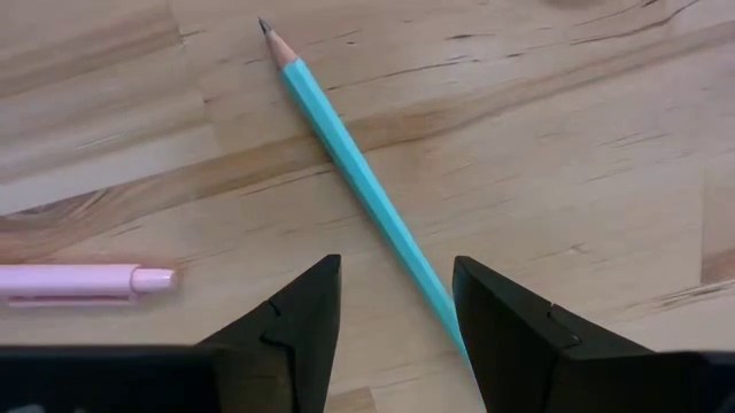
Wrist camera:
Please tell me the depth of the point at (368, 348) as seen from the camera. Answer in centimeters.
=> ~13.0 cm
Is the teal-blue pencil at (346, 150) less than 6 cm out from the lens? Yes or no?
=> no
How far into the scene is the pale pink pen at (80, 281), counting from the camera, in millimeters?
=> ~109 mm
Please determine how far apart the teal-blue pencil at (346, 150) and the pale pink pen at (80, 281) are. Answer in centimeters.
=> ~8.8 cm
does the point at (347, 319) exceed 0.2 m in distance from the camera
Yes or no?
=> no
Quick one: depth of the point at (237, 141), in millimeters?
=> ~104 mm
